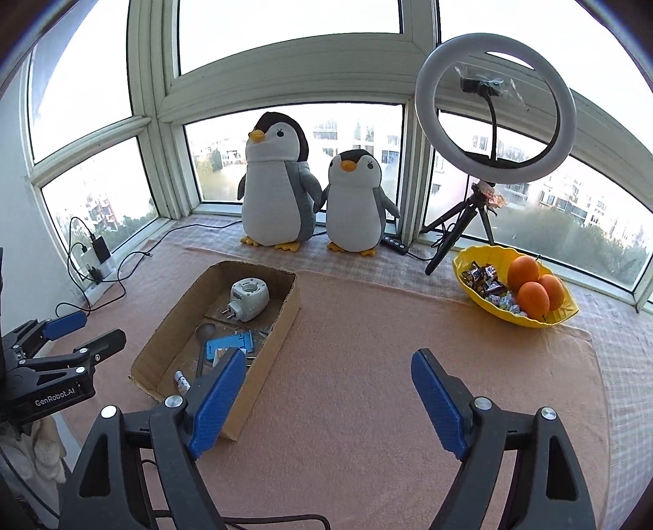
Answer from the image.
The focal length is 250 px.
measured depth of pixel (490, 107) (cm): 25.7
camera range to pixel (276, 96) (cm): 42.6
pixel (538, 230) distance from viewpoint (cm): 44.7
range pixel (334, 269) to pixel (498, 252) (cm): 36.4
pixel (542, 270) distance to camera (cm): 39.7
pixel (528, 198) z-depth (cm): 41.6
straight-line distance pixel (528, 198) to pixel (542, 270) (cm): 16.7
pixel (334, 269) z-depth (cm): 50.1
